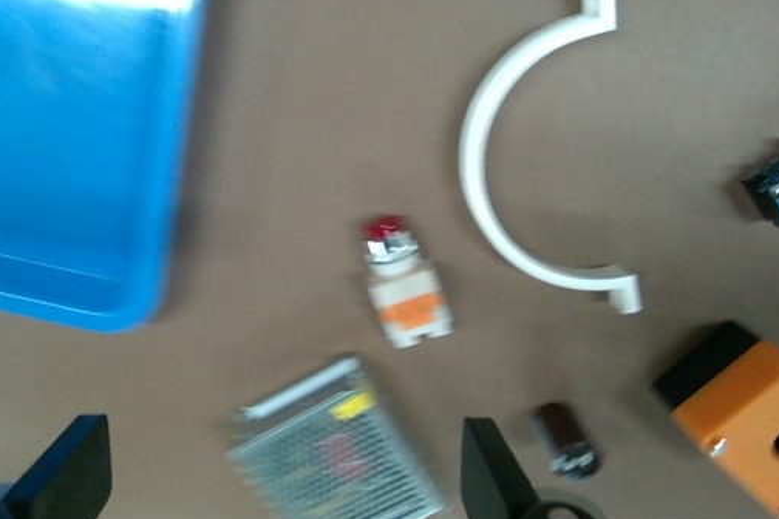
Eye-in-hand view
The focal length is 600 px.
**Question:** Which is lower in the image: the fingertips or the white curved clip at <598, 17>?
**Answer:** The fingertips.

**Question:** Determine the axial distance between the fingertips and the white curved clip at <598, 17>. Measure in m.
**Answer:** 0.172 m.

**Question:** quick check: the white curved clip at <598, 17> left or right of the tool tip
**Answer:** Right.

